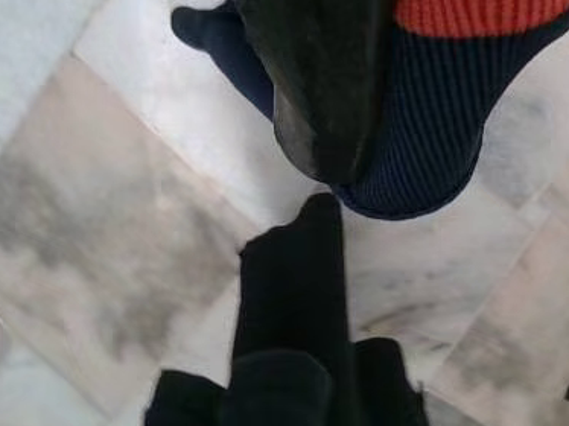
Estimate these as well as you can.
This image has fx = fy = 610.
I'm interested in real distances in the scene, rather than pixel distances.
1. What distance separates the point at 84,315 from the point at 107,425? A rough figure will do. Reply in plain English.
The 3D distance between the point at 84,315 and the point at 107,425 comes to 191 mm.
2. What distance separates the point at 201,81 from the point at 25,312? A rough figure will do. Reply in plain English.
The 3D distance between the point at 201,81 and the point at 25,312 comes to 371 mm.
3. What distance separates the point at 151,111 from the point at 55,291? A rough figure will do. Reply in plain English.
The 3D distance between the point at 151,111 and the point at 55,291 comes to 263 mm.
